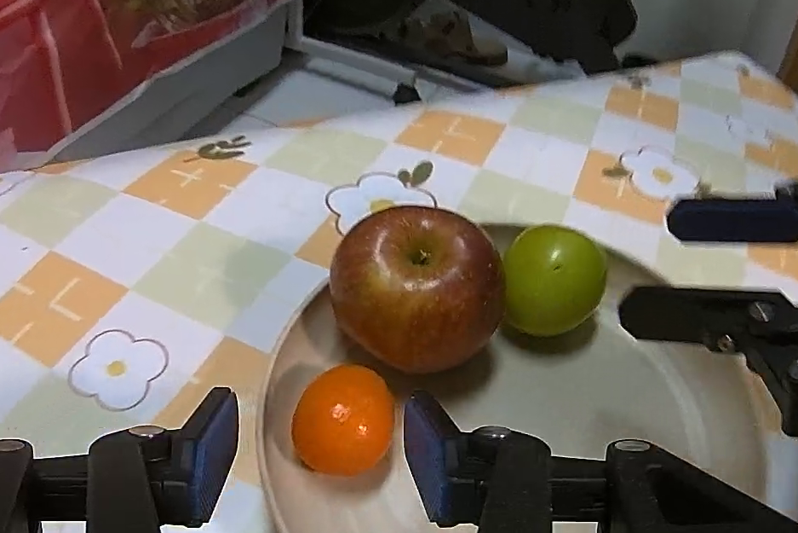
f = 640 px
1. If the image centre were the origin and the x-axis pointed right, would the green apple at pixel (554,267)'s x value be positive or negative?
Positive
2. Sweeping your gaze down the frame from its upper edge, which would you notice first, the green apple at pixel (554,267) or the small orange at pixel (341,417)?
The green apple
3. If the items were listed from top to bottom as they appear in the image, would the small orange at pixel (341,417) come after the red apple at pixel (417,279)?
Yes
4. So that the arms' paths don't cross, which object should the left-hand arm in the image handle, the green apple at pixel (554,267) or the small orange at pixel (341,417)?
The small orange
